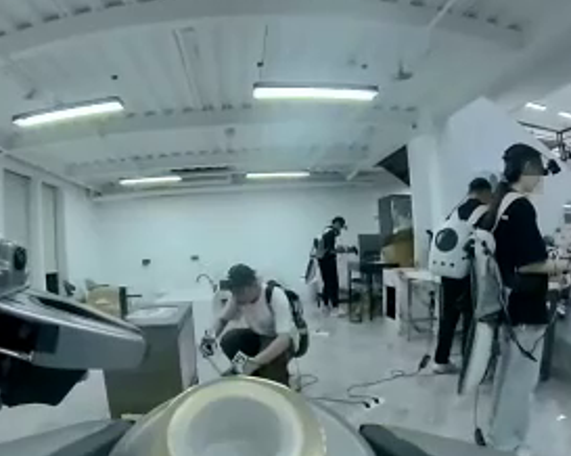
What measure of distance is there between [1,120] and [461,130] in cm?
580.6

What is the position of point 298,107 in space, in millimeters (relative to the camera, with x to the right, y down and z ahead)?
(172, -1508, 3928)

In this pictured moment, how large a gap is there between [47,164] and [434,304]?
6259 millimetres

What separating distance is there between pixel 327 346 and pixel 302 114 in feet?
9.248

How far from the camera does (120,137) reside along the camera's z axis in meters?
4.086

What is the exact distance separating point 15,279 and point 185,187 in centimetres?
553.0

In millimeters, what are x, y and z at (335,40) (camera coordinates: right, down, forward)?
(454, -1619, 2602)

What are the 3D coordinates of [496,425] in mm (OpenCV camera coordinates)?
(1125, 969, 1304)

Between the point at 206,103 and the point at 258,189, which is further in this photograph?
the point at 258,189

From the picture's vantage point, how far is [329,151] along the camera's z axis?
5222 mm

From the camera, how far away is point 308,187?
5.655 meters

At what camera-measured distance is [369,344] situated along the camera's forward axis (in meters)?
3.445

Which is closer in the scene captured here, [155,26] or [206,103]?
[155,26]

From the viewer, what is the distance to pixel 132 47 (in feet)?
7.728

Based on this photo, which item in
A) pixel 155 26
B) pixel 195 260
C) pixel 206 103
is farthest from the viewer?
pixel 195 260

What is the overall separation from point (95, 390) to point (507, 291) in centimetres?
301.0

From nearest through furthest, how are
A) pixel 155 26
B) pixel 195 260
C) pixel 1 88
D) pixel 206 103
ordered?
pixel 155 26 < pixel 1 88 < pixel 206 103 < pixel 195 260

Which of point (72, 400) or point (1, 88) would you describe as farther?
point (1, 88)

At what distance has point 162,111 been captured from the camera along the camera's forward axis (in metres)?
3.703

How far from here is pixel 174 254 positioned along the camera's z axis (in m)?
5.355

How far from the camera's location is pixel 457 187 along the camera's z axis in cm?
375.2

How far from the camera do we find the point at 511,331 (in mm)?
1295

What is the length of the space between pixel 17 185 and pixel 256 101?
394.7 centimetres
